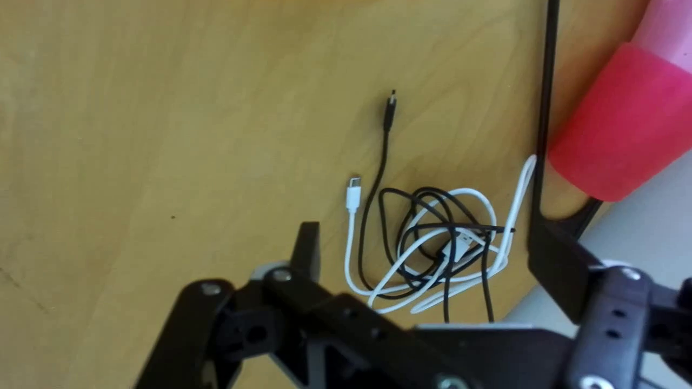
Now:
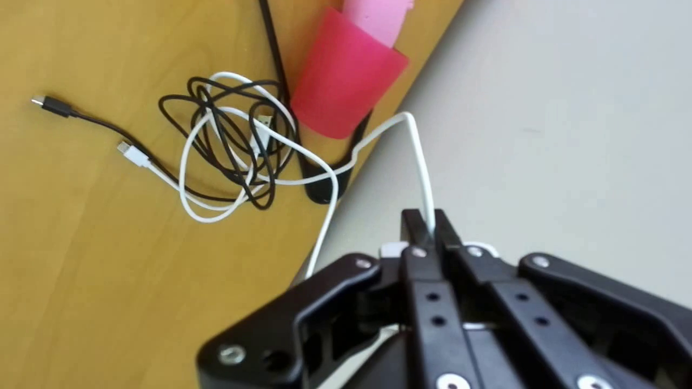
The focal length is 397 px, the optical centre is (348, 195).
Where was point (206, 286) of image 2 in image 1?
hidden
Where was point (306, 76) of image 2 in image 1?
[587, 128]
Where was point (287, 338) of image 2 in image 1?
on the gripper
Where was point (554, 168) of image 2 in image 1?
out of view
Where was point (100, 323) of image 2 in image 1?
hidden
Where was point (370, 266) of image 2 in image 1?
on the gripper
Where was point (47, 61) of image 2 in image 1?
[311, 103]
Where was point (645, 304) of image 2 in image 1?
on the gripper
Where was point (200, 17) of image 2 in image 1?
[474, 56]
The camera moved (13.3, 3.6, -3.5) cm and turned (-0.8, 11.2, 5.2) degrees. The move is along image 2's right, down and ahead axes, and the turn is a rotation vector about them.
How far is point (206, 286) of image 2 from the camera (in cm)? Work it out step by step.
In image 1: hidden, so can't triangulate
Depth: about 42.5 cm
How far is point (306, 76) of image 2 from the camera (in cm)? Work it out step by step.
In image 1: (587, 128)
Lens distortion: small
With the camera's turn undone = (587, 128) rotated by (0.8, -11.2, -5.2) degrees = (485, 112)
Shift in x = 485 - 306 = 179 px
Pixels from centre = 485 - 348 = 137 px
Depth = (focal length * move right - pixels from centre * move ahead) / shift = (397 * 13.3 - 137 * (-3.5)) / 179 = (5280.1 - (-479.5)) / 179 = 5759.6 / 179 = 32.2 cm
